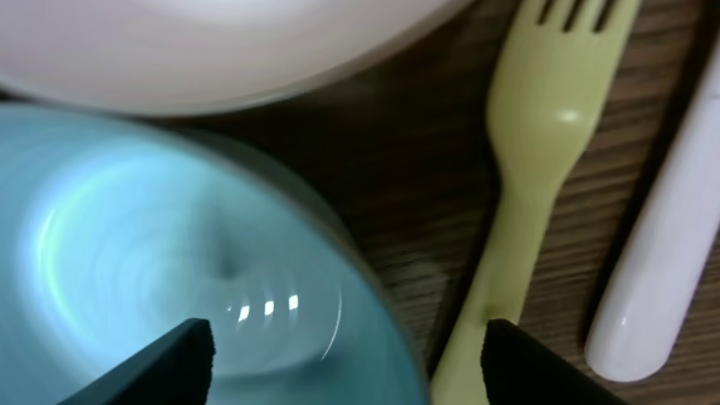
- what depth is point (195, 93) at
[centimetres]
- 9.0 centimetres.
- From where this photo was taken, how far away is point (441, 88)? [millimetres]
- Estimated at 96 millimetres.
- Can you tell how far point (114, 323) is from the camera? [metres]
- That's 0.113 metres.
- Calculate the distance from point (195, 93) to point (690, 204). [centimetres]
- 11.9 centimetres
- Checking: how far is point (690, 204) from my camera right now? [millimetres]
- That's 99 millimetres.
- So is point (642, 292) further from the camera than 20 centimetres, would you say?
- no
